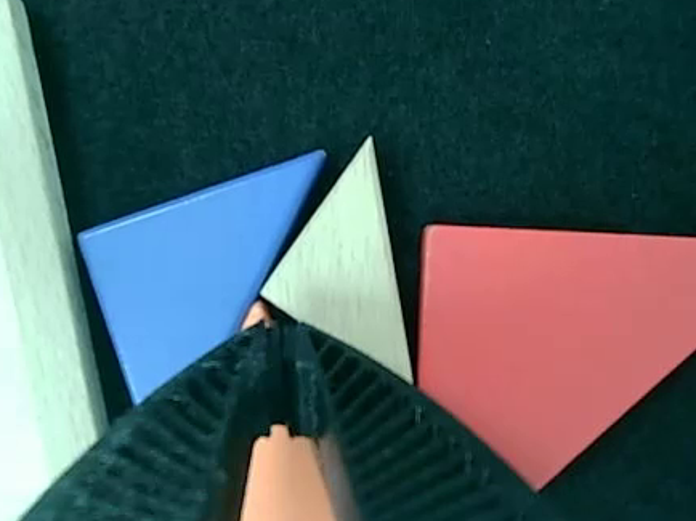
(1) how far is it the red triangle at (557, 321) to the black table at (557, 18)
Reply in plain English.
Solution: approx 2.3 inches
(2) What distance separates the blue triangle at (199, 268) from the camera? Reply in plain English.
Solution: Somewhere near 5.2 inches.
(3) Is the point at (178, 385) or is the red triangle at (557, 321) the farther one from the camera? Reply in plain English.
Solution: My answer is the red triangle at (557, 321).
(4) What's the z-distance of the black table at (557, 18) from the camera? Reply in plain English.
Solution: Roughly 5.5 inches from the viewpoint.
(5) how far the point at (308, 117) from the blue triangle at (199, 268)
Reply in plain English.
Solution: That's roughly 1.4 inches.
(6) does the camera sit more than 3 inches from the point at (352, 313)
Return a boolean.
Solution: True
